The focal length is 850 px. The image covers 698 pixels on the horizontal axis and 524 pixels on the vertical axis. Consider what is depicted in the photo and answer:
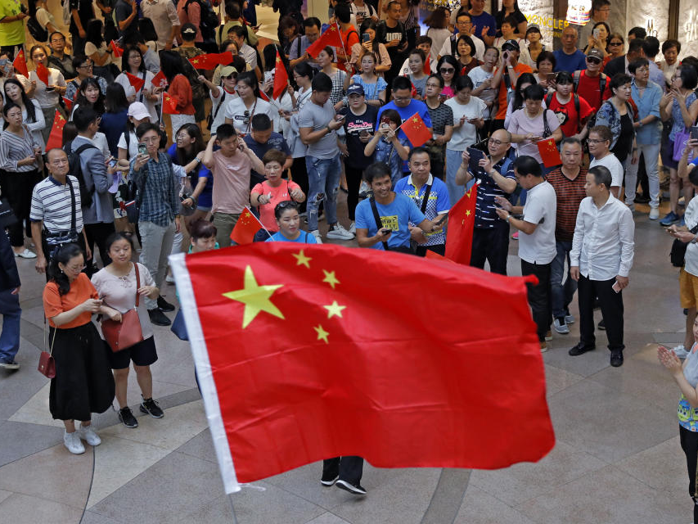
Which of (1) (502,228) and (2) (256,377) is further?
(1) (502,228)

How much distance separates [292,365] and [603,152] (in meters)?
5.32

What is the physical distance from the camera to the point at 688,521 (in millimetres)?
5644

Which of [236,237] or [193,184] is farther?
[193,184]

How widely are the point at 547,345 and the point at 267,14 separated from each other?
1437 centimetres

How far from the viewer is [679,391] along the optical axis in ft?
24.4

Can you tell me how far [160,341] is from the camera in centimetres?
902

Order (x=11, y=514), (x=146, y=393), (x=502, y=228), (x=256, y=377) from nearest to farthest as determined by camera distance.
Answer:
(x=256, y=377)
(x=11, y=514)
(x=146, y=393)
(x=502, y=228)

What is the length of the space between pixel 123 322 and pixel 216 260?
9.46 feet

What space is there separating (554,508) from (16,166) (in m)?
8.01

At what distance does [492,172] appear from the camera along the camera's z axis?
27.7 feet

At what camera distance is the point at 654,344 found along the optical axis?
27.7 ft

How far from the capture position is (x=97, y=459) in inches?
269

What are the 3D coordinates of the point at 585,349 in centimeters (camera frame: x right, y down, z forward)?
(232, 85, 831)

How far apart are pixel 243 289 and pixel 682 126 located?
8782 mm

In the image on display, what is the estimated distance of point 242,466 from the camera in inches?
170

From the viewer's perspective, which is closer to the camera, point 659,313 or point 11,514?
point 11,514

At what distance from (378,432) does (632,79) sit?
845 centimetres

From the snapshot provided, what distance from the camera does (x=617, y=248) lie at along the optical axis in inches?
303

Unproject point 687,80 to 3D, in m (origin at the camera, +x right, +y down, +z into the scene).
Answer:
(4.41, -2.36, 11.00)

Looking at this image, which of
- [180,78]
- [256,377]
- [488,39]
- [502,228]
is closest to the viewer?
[256,377]

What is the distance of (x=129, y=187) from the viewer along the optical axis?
9250 millimetres

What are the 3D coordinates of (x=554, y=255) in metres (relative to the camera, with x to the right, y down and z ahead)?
(1.98, -0.07, 8.16)
